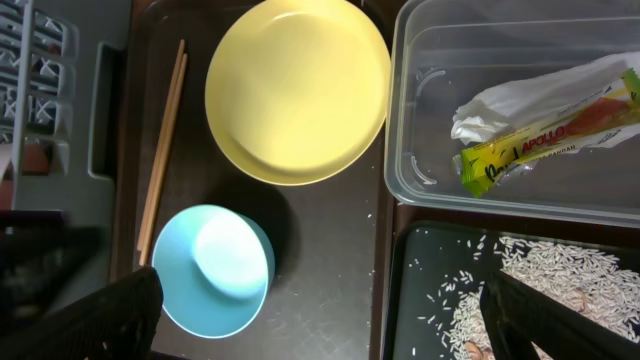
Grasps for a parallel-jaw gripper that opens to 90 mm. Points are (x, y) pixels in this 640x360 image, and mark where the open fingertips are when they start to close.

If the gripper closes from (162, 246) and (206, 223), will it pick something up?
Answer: No

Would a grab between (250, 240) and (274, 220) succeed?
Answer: Yes

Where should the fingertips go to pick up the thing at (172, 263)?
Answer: [[160, 269], [206, 260]]

